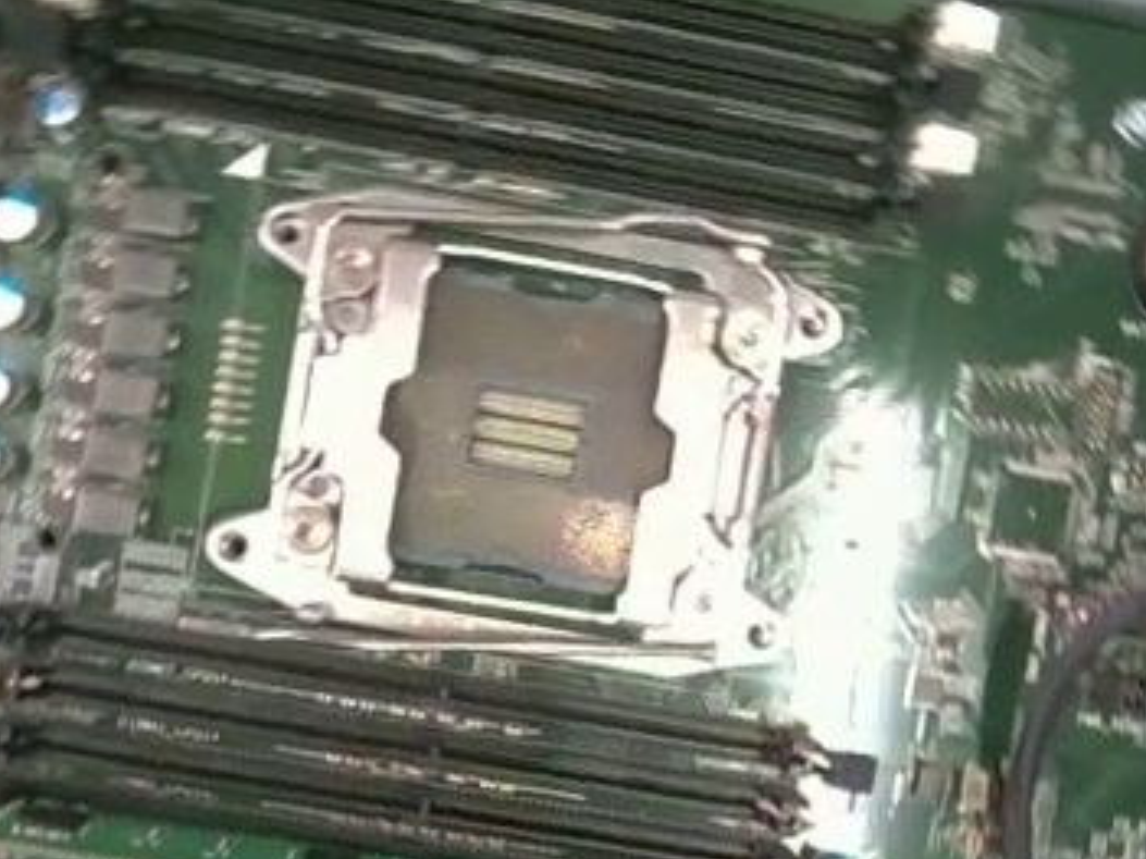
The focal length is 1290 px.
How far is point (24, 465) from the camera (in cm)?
22.5
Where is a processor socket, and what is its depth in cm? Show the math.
Pixel: (527, 406)
Endpoints: (501, 647), (544, 218)
Apparent size = sqrt((544 - 501)^2 + (647 - 218)^2) = 431 px
Physical size: about 7.6 cm
Distance = focal length * physical size / apparent size = 1290 * 7.6 / 431 = 22.7 cm
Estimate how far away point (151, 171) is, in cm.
22.4
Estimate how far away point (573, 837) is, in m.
0.227
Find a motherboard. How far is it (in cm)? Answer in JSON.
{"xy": [390, 406], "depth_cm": 22.3}
